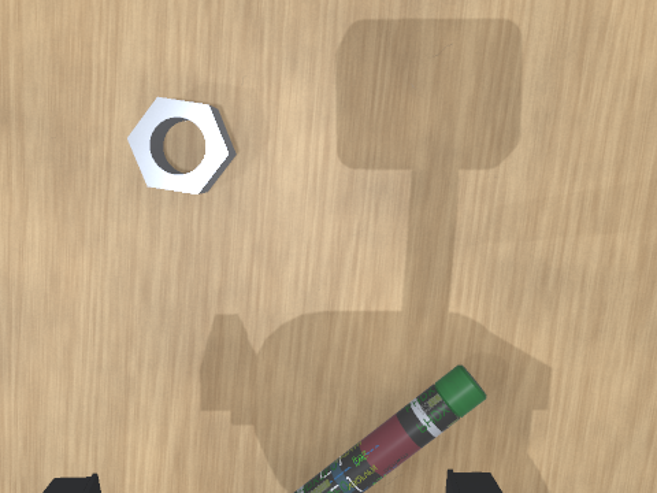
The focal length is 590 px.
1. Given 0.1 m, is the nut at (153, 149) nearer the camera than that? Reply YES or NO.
NO
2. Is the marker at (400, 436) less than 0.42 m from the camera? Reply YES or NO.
YES
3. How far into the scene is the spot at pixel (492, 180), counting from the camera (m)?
approximately 0.227 m
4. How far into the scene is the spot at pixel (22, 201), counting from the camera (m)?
approximately 0.230 m
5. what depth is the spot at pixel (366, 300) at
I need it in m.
approximately 0.234 m
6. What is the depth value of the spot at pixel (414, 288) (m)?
approximately 0.233 m
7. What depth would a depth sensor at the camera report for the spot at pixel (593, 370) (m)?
approximately 0.237 m
